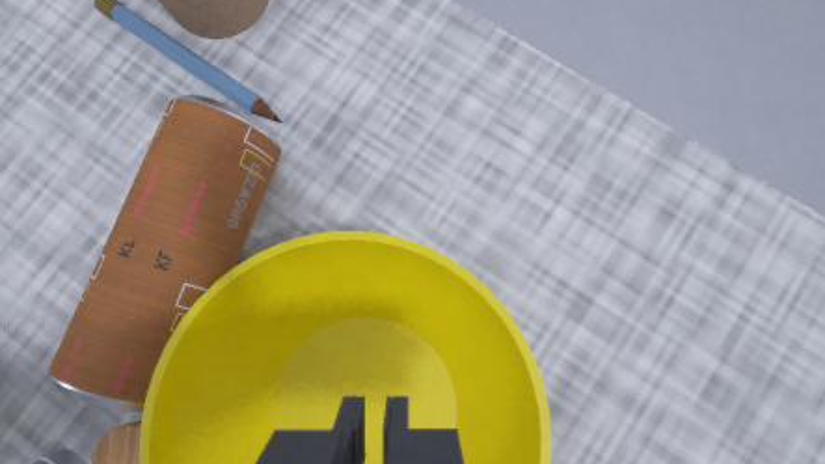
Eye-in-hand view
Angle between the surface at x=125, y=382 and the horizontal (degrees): 35
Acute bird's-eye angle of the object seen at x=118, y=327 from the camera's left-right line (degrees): 71
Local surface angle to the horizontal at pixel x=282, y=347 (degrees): 52
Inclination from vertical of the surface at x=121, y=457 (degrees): 90
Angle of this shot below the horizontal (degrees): 77
